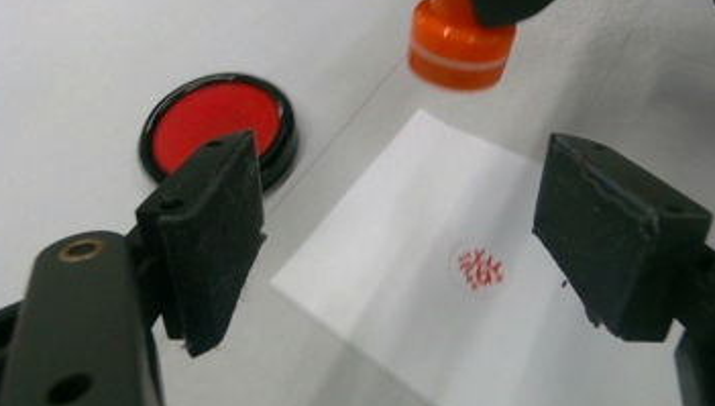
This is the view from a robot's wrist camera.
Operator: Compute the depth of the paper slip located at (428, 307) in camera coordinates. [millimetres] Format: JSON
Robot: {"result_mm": 159}
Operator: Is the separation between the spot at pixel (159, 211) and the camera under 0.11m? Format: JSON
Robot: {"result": true}
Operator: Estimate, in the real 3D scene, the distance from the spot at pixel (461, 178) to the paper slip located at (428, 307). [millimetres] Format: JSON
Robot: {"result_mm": 58}
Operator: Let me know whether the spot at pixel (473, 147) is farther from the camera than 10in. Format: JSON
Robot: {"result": false}
